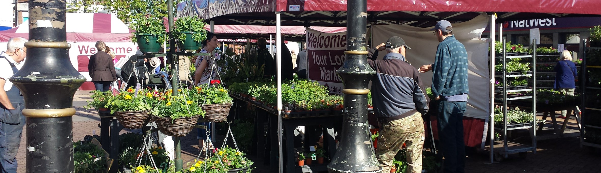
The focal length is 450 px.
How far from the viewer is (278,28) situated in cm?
508

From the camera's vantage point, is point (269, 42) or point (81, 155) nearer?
point (81, 155)

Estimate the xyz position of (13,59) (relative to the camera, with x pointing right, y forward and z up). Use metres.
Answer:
(-3.19, 5.03, 0.30)

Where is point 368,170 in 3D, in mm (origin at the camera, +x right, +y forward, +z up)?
(579, 3855, -715)

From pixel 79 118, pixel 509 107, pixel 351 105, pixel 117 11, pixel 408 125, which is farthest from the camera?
pixel 117 11

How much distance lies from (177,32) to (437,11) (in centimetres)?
288

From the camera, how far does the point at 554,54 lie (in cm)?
830

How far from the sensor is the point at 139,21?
4379 millimetres

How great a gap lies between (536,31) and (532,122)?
2140 mm

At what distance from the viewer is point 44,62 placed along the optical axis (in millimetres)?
2129

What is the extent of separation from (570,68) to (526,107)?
2.65 metres

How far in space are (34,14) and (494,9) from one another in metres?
4.74

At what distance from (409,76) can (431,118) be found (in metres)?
2.25

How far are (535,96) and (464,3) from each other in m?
2.26

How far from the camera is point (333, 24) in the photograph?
899cm

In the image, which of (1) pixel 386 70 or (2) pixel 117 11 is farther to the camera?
(2) pixel 117 11

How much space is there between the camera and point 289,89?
5.47 metres

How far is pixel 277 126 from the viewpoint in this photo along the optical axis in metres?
6.08

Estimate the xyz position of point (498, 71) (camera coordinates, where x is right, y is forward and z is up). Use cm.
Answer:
(290, 663, 22)

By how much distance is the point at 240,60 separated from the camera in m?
7.55

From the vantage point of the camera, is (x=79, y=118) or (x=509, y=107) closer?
(x=509, y=107)

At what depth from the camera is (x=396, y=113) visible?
4457 mm

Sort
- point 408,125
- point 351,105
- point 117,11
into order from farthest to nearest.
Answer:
point 117,11 > point 408,125 > point 351,105
